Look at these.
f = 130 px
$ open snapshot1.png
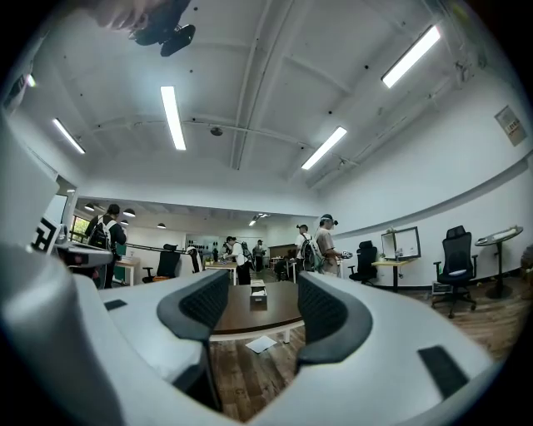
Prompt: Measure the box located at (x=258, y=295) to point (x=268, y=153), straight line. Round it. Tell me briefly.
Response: The distance is about 3.1 metres.

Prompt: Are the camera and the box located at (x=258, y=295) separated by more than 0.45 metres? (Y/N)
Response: Y

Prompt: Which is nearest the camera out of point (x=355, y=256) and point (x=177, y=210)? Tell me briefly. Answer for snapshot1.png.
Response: Looks like point (x=355, y=256).

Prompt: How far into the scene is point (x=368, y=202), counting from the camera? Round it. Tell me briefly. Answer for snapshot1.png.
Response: Depth: 2.5 metres.

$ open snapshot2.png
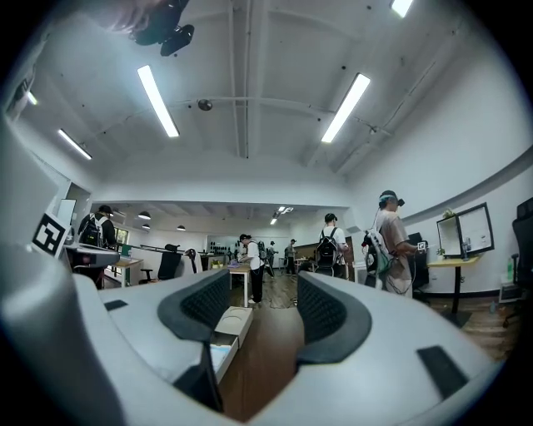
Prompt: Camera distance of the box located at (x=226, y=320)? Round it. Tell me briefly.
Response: Looks like 0.4 metres.

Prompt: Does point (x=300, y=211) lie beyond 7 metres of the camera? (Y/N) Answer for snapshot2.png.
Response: N

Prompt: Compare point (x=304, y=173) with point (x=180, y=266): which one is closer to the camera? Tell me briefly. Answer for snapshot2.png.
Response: Point (x=180, y=266) sits closer.

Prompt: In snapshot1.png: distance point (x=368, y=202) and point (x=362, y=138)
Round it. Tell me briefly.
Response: They're about 1.5 metres apart.

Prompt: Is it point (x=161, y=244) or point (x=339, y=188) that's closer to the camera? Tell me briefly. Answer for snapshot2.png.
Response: Looks like point (x=339, y=188).

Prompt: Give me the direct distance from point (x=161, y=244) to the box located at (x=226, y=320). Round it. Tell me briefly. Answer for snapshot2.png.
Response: I'd say 6.5 metres.

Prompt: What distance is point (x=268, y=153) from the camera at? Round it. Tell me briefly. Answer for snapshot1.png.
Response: 3.1 metres from the camera.

